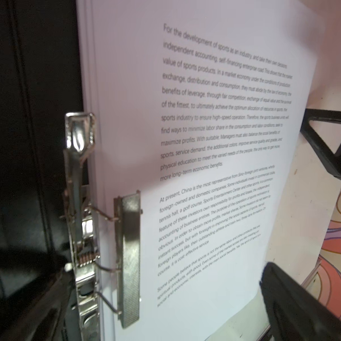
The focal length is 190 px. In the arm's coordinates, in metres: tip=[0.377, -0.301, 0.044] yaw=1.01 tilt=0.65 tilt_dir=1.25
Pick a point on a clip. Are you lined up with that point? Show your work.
Clip: pixel (126, 259)
Where the gripper would land, going straight down: (141, 252)
Offset right in the picture ≈ -0.009 m
Offset up in the picture ≈ 0.001 m
Picture right, in the arm's axes = (cos(yaw), sin(yaw)) = (cos(1.01), sin(1.01)) = (0.532, 0.847)
Picture up, in the arm's axes = (-sin(yaw), cos(yaw)) = (-0.847, 0.532)
Move = offset right × picture right + offset up × picture up = -0.009 × (0.532, 0.847) + 0.001 × (-0.847, 0.532) = (-0.006, -0.007) m
Target = tip + move = (0.377, -0.301) + (-0.006, -0.007) = (0.371, -0.308) m
Length of the move = √((-0.006)² + (-0.007)²) = 0.009 m
Lined up (within 0.02 m)? 0.009 < 0.02, so yes
